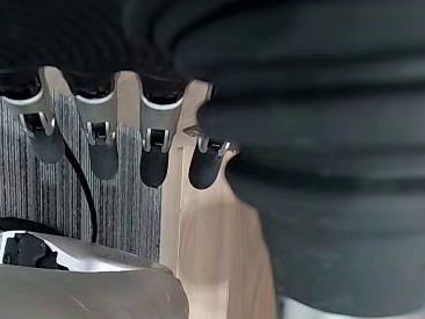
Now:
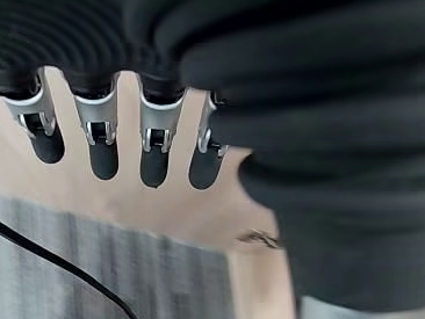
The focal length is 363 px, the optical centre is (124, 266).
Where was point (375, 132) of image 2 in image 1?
on the gripper
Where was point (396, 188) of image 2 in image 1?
on the gripper
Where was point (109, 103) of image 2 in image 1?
on the gripper
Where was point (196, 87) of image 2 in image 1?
on the gripper
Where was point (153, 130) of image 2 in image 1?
on the gripper
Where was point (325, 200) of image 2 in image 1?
on the gripper
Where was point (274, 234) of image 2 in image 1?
hidden
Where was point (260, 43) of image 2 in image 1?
on the gripper
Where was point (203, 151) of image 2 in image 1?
on the gripper
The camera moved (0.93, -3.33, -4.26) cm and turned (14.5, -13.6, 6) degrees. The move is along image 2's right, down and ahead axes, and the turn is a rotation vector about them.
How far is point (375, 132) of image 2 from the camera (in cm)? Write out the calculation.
In image 1: it moves with the camera, so can't triangulate
Depth by eye ≈ 4.7 cm
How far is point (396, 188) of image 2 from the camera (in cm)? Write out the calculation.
In image 1: it moves with the camera, so can't triangulate
Depth by eye ≈ 4.9 cm
